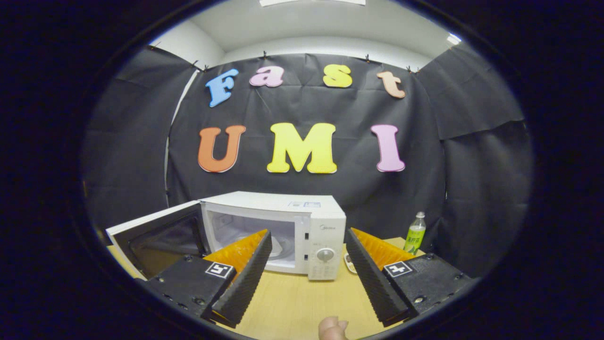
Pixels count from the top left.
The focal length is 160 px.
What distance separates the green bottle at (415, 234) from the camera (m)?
Roughly 0.363 m.

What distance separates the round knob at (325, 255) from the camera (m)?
Roughly 0.303 m.

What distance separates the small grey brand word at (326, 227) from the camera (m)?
Roughly 0.314 m.

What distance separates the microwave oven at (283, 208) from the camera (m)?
Roughly 0.379 m.

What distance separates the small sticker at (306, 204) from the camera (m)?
Roughly 0.429 m.

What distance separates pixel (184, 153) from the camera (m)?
Roughly 0.728 m.

